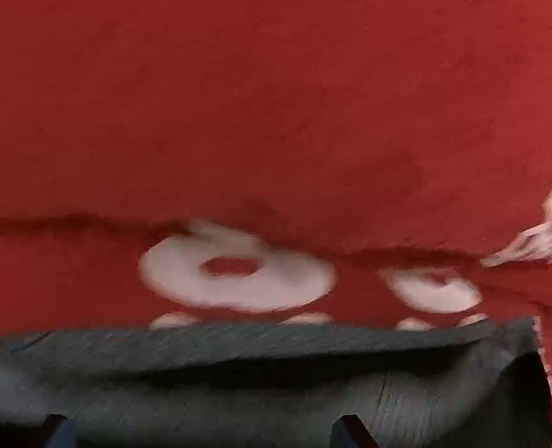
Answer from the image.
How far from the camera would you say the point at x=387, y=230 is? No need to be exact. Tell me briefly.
Depth: 28 centimetres.
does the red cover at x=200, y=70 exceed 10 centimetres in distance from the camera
yes
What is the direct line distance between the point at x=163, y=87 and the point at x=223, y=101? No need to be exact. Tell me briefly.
About 3 centimetres apart.
